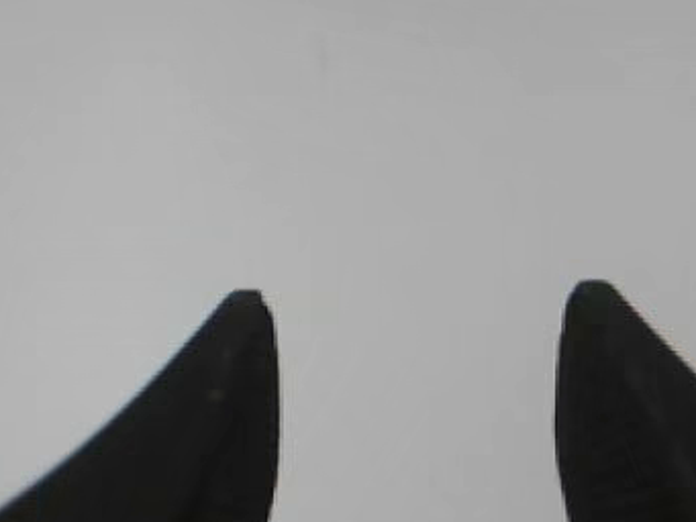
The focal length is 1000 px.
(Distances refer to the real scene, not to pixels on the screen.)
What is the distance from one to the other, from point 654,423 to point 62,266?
34.5 cm

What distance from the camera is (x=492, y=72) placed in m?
0.45

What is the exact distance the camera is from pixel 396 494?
35.1 cm

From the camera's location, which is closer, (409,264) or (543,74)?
(409,264)

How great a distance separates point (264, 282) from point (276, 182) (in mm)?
48

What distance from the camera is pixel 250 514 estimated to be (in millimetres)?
107

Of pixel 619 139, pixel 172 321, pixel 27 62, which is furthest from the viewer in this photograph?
pixel 27 62

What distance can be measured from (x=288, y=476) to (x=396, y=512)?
0.04m

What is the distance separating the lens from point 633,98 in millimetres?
435

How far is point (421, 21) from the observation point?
465mm

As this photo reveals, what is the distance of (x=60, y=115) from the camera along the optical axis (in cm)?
44.3

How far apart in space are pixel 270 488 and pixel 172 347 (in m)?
0.27

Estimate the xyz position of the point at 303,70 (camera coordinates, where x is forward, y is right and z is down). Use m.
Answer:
(0.452, -0.021, -0.087)

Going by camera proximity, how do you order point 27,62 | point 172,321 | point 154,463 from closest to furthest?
point 154,463 → point 172,321 → point 27,62

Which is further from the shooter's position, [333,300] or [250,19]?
[250,19]

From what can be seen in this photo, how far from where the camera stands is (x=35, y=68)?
458 mm

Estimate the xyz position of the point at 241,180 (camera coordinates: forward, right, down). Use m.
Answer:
(0.421, -0.044, -0.034)

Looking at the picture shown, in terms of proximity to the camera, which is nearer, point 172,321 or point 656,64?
point 172,321

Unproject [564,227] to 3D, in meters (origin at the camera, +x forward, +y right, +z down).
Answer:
(0.402, 0.088, -0.013)

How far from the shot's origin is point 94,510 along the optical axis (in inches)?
3.10

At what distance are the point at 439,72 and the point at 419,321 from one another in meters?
0.13

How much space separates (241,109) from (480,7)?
12.6cm

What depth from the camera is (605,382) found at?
0.322 ft
